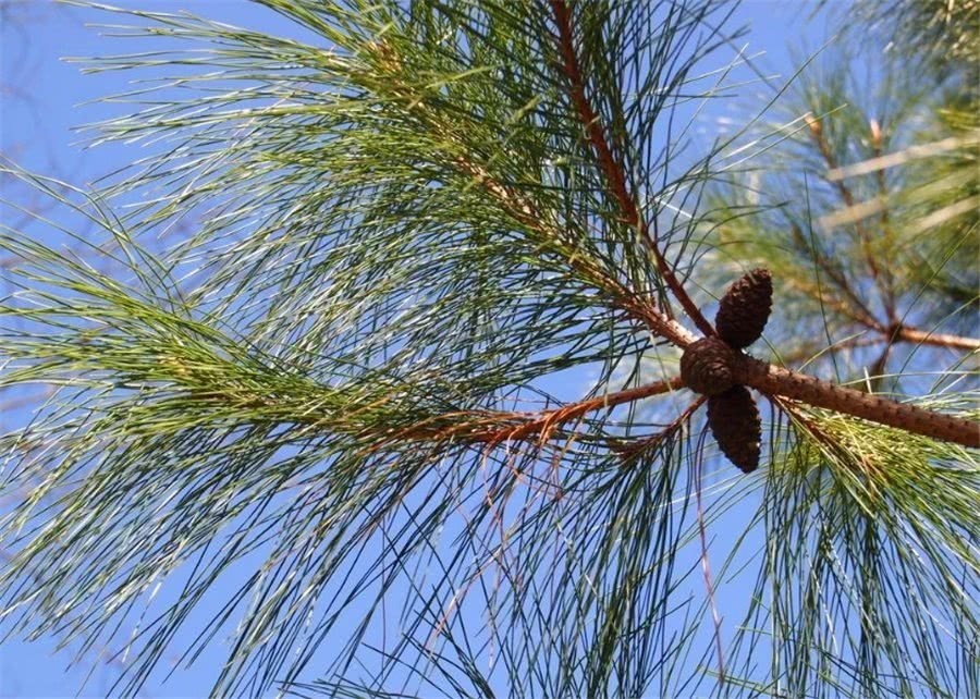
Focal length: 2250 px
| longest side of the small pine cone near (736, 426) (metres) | 0.05 |
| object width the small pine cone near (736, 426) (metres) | 0.03 |
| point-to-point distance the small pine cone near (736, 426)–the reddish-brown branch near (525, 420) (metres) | 0.13 |
